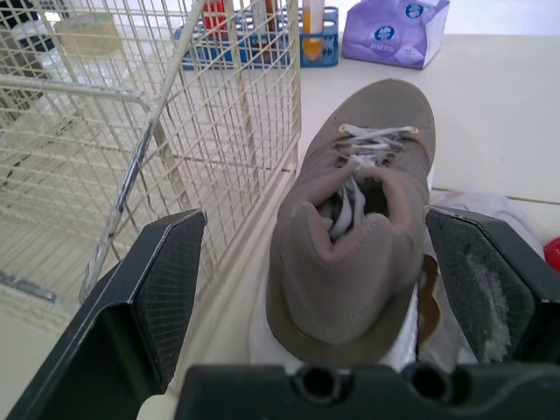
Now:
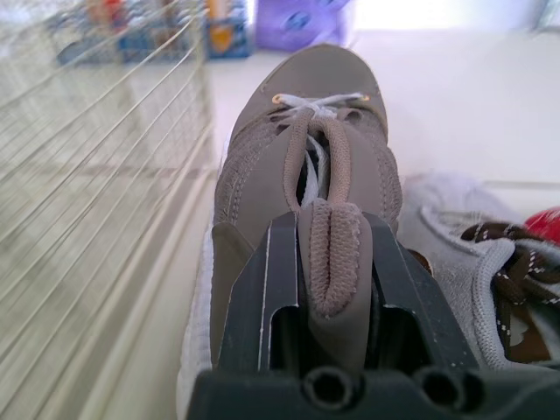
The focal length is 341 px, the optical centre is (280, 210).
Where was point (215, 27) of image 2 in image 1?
[307, 39]
